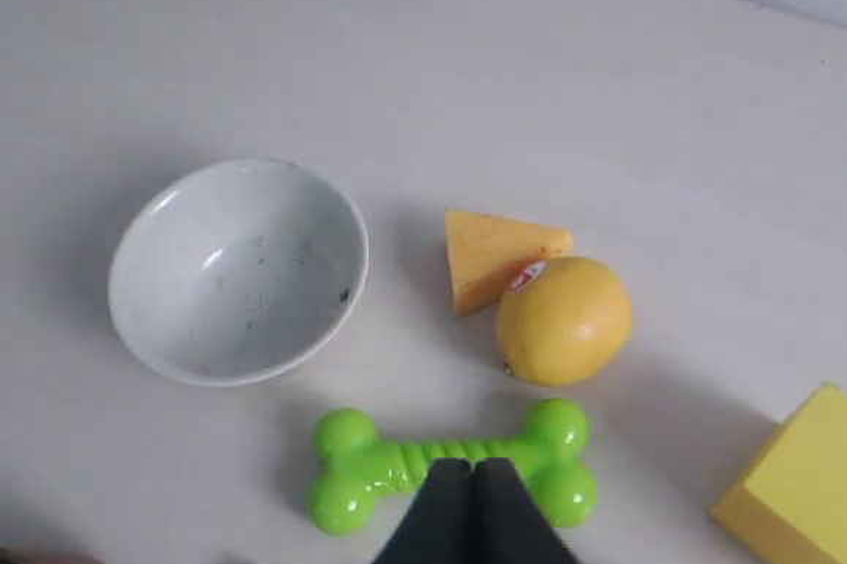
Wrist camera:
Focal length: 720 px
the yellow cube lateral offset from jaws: Right 14.1 cm.
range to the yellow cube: 27.9 cm.
